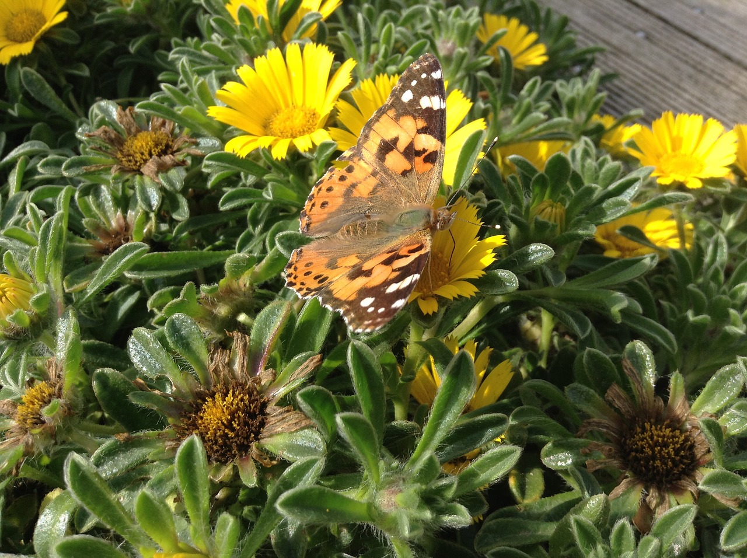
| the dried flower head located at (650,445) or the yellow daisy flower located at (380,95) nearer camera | the dried flower head |
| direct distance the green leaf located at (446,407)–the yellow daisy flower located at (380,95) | 8.4 cm |
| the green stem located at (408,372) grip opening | 0.3 cm |
